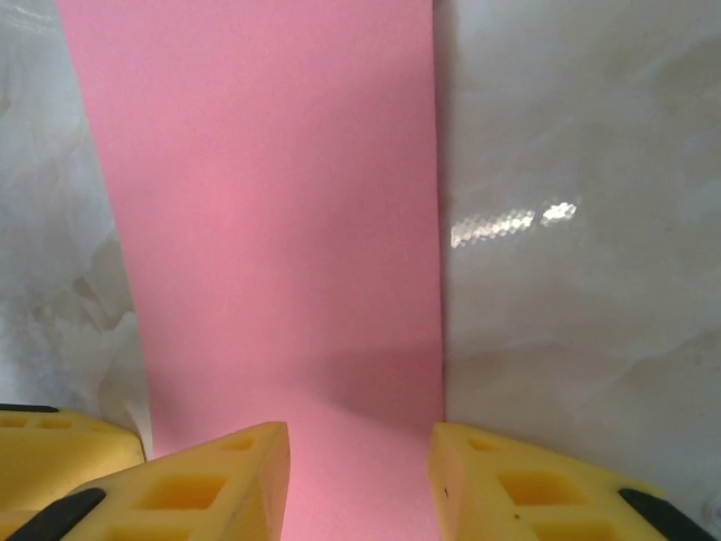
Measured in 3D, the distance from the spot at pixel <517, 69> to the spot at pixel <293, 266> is 6.1 cm.
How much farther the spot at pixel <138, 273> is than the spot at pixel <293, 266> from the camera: 2.9 cm.
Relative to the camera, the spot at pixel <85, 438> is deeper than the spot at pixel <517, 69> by 6.2 cm.
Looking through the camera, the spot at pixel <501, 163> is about 7.7 cm away.
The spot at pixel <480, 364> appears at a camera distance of 8.5 cm.
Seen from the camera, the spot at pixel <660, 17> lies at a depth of 6.3 cm.
